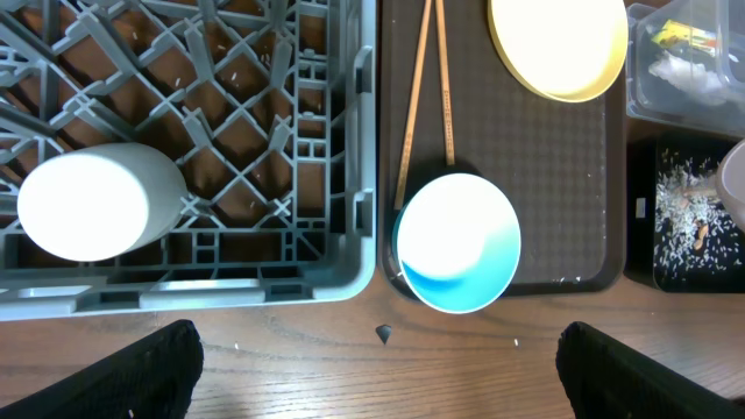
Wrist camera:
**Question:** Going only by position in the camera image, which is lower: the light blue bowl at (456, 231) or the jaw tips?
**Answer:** In the camera image, the jaw tips appear lower than the light blue bowl at (456, 231).

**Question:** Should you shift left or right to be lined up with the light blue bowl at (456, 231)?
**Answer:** It's right for the light blue bowl at (456, 231).

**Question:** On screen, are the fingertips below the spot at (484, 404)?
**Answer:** No.

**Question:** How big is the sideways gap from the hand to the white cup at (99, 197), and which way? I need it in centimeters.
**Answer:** 14.1 centimeters left, more or less.

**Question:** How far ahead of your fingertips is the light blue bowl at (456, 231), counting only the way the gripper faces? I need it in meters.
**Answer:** 0.248 meters forward.

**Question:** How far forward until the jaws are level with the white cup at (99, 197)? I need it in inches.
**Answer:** The white cup at (99, 197): 4.1 inches.

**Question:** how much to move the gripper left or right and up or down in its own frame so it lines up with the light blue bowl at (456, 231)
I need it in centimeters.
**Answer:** You'd move 7.9 centimeters right and 10.7 centimeters down.

